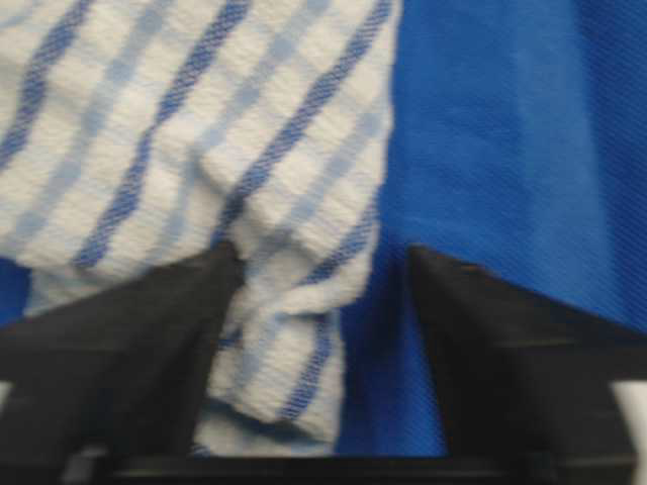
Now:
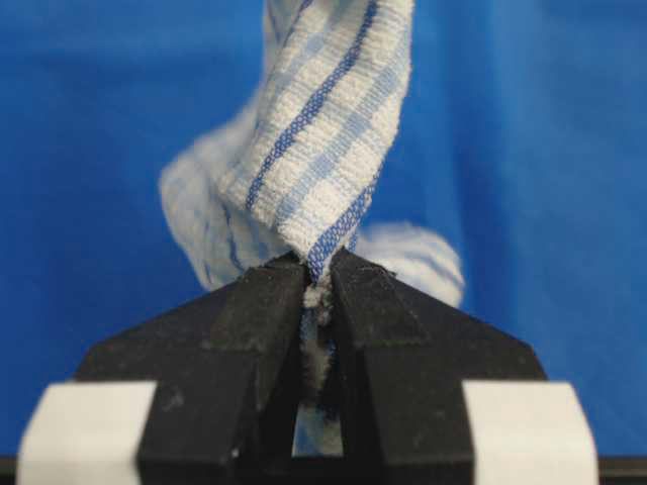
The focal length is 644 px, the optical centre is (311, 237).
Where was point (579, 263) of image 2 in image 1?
out of view
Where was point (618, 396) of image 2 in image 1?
out of view
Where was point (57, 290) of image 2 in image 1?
out of view
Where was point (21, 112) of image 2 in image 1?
out of view
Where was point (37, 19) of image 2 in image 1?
out of view
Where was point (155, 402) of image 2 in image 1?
on the gripper
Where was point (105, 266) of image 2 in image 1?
out of view
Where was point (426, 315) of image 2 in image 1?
on the gripper
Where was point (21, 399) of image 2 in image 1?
out of view
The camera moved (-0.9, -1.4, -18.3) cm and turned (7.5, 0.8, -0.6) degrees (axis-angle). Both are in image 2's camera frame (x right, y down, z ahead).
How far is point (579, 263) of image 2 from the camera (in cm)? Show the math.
In image 1: out of view, so can't triangulate
Depth by eye: about 35.2 cm
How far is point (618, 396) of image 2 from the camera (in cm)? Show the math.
In image 1: out of view, so can't triangulate
Depth by eye: about 33.5 cm
